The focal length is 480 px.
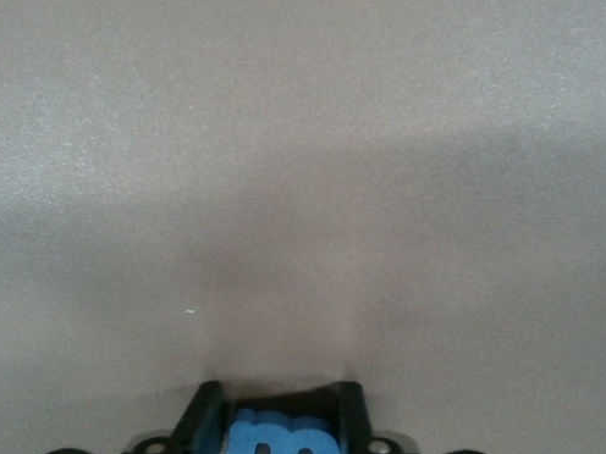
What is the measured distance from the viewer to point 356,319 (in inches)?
5.92

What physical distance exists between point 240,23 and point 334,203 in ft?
0.194

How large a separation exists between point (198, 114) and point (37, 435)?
0.120 m

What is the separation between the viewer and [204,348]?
0.152m

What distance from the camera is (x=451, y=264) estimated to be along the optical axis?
0.147 m

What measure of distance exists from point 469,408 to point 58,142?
0.511 ft

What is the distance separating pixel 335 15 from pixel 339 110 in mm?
27

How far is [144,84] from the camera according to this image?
0.143 meters

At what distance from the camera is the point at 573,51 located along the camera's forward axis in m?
0.139

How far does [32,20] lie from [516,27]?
141 millimetres

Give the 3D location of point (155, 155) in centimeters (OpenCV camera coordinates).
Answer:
(-4.5, -2.2, 14.5)

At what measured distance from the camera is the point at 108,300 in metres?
0.151

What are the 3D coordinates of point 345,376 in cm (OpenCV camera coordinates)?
(1.4, 4.9, 15.3)

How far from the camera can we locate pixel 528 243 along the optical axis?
14.6 cm

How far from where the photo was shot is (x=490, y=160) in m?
0.143

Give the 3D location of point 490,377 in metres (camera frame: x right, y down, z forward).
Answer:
(0.061, 0.050, 0.152)

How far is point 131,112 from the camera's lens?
144mm

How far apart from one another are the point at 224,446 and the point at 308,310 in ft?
0.183
